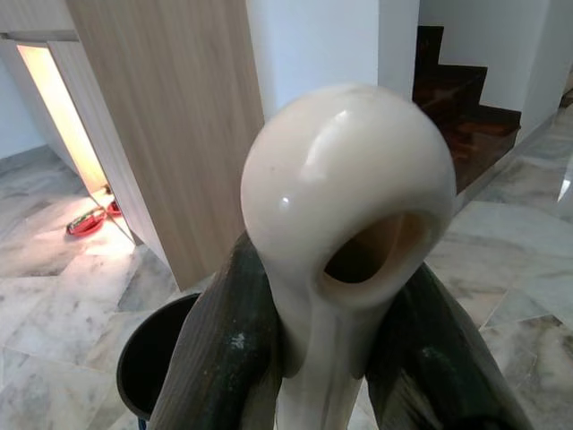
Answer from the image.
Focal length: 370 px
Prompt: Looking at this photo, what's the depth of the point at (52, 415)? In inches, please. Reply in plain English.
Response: Measured from the camera, the point at (52, 415) is 36.7 inches away.

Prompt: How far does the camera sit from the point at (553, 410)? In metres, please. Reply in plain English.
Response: From the lens, the point at (553, 410) is about 0.823 metres away.

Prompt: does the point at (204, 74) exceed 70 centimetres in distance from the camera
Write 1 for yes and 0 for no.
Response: 1

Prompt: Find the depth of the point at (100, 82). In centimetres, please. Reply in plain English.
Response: The distance from the camera to the point at (100, 82) is 87.6 centimetres.

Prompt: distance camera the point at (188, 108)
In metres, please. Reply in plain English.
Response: The point at (188, 108) appears at a camera distance of 1.033 metres.

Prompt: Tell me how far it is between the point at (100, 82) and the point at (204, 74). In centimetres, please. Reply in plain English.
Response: The segment joining the point at (100, 82) and the point at (204, 74) has a length of 27.7 centimetres.

